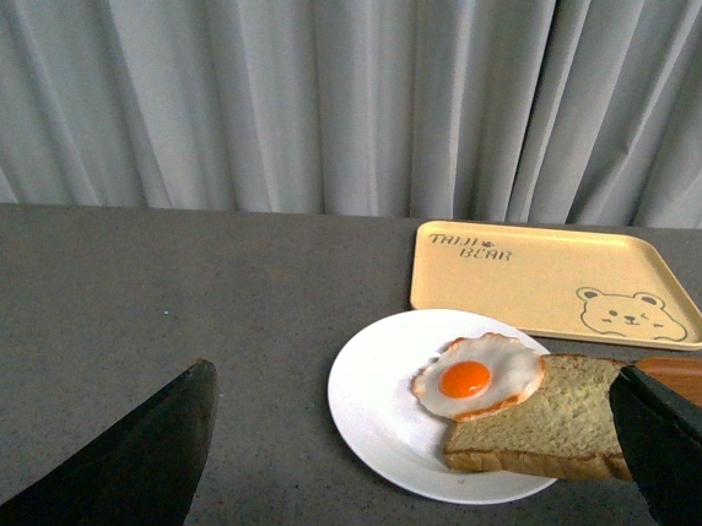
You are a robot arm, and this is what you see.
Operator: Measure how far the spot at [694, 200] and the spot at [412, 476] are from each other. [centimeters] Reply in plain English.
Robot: Best guess: 59.8 centimetres.
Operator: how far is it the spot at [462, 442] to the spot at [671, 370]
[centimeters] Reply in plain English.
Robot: I get 23.5 centimetres.
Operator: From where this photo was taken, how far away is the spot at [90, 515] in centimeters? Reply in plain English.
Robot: Its depth is about 6.2 centimetres.
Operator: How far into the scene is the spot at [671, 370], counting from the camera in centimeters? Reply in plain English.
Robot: Approximately 43.8 centimetres.
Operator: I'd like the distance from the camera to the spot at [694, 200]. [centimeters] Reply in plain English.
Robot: The spot at [694, 200] sits about 66.6 centimetres away.
